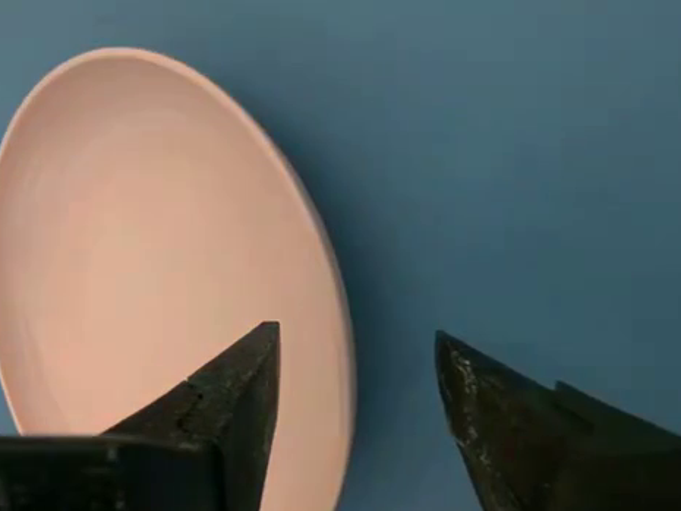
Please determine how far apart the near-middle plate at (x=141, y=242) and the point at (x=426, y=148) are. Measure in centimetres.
11.5 cm
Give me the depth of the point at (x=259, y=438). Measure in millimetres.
82 mm
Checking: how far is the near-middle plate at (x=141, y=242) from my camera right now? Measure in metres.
0.178 m
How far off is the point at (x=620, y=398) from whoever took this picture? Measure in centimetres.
10.9 cm
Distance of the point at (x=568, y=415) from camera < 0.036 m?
nope
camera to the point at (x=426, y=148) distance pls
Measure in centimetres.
12.3 cm
